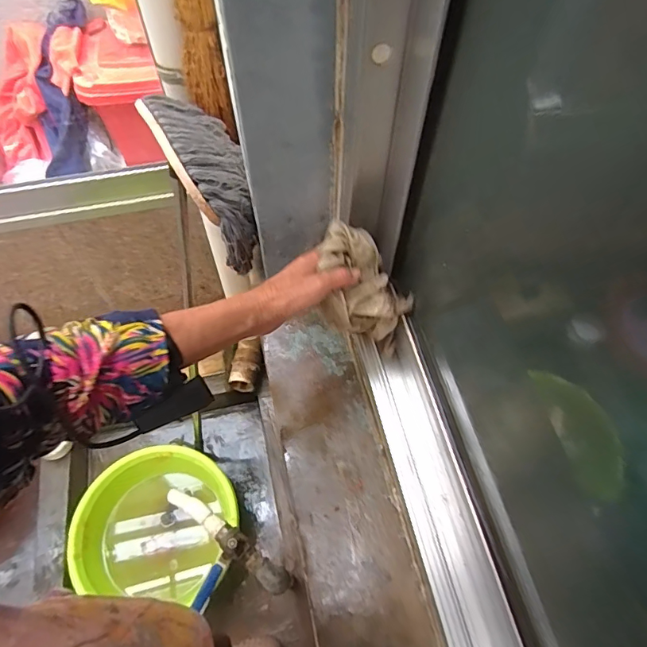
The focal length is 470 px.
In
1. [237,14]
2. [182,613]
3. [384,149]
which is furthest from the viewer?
[384,149]

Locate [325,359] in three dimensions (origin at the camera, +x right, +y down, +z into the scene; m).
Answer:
(0.003, 0.048, 0.629)

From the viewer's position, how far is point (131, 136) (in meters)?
1.493

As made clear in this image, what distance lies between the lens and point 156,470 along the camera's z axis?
4.235 feet

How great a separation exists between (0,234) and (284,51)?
883mm

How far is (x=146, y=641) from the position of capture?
371mm

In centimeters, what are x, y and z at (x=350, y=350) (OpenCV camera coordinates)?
(3.6, 3.5, 62.9)

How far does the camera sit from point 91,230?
1051 millimetres

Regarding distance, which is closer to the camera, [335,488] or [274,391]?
[335,488]

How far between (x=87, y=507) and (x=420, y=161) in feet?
4.026

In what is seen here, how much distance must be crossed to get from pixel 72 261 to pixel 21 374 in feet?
2.908

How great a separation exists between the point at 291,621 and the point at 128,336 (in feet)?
3.507

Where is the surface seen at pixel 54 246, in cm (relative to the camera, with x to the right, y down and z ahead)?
(-60.4, -17.2, 106.3)

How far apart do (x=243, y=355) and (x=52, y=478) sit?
2.071 ft

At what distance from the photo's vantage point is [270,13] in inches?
14.83

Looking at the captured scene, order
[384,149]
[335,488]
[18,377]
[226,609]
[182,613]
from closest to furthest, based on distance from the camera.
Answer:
[18,377], [182,613], [384,149], [335,488], [226,609]

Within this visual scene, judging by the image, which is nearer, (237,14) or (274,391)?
(237,14)

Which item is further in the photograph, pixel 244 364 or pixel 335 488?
pixel 244 364

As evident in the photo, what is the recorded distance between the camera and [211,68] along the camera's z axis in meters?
0.635

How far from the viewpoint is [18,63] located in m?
1.558

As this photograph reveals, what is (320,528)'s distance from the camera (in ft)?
1.743

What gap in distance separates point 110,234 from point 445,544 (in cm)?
94.3

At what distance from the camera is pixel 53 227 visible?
3.358ft
